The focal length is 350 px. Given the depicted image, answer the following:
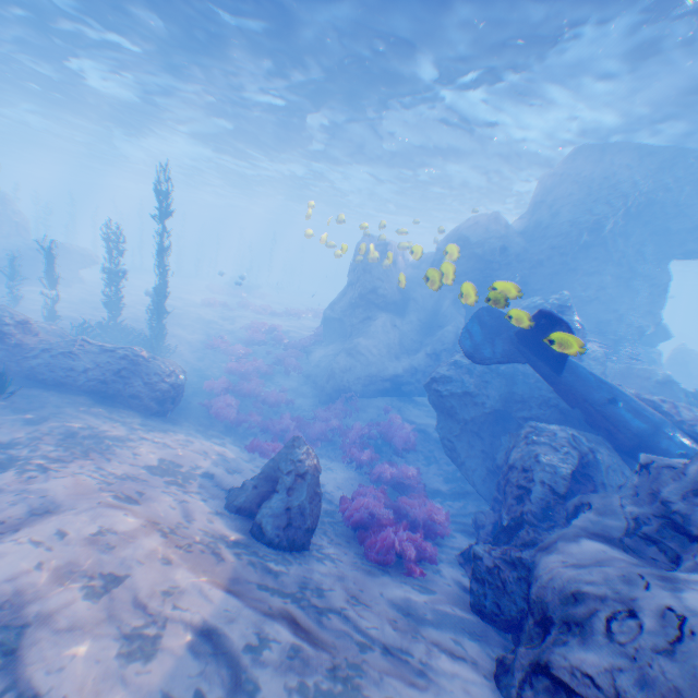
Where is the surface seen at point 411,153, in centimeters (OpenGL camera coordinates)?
(412, 1287, -2294)

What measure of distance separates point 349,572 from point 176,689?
12.6 ft

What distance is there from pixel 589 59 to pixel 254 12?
11516 millimetres

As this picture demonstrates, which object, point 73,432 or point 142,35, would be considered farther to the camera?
point 142,35

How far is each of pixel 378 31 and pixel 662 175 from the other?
48.6ft

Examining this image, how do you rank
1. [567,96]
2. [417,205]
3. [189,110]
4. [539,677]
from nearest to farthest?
1. [539,677]
2. [567,96]
3. [189,110]
4. [417,205]

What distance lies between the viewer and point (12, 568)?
3.67 meters

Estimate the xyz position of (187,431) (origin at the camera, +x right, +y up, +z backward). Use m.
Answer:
(-5.24, -2.67, -11.30)

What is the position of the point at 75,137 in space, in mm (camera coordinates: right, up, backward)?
(-26811, 20711, -34250)

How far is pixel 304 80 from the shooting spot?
16078mm

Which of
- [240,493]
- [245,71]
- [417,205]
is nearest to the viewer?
[240,493]

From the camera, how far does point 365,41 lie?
12.7 m

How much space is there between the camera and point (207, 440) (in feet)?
37.0

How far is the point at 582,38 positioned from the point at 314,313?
922 inches

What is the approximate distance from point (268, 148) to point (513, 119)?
18.3m

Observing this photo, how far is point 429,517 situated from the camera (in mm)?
9352

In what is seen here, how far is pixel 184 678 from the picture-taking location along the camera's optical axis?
3.11 metres

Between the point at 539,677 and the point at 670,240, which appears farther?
the point at 670,240

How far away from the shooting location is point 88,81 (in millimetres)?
20328

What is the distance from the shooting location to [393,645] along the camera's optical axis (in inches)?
172

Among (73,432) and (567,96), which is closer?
(73,432)

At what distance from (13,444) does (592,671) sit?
10124 millimetres

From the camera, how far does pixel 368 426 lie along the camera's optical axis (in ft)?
48.0
